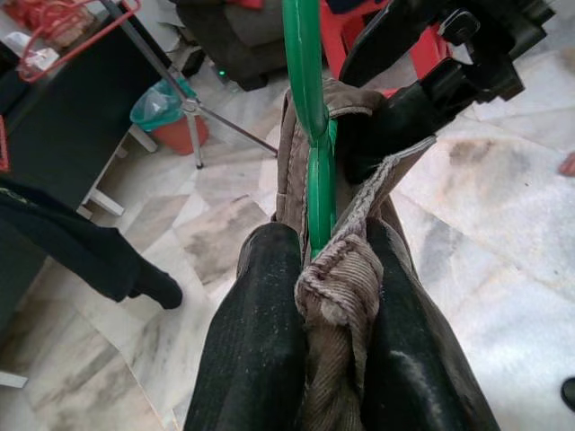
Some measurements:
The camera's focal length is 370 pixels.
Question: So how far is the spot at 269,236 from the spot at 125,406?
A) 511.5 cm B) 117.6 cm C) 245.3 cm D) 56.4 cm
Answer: B) 117.6 cm

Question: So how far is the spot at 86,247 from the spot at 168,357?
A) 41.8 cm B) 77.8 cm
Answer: A) 41.8 cm

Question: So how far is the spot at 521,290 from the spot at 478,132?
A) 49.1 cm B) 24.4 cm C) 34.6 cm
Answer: A) 49.1 cm

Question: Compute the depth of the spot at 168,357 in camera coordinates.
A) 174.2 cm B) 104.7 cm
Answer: B) 104.7 cm

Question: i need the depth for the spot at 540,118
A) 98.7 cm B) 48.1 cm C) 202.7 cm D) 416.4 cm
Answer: A) 98.7 cm

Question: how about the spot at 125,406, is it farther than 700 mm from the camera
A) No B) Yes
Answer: B) Yes

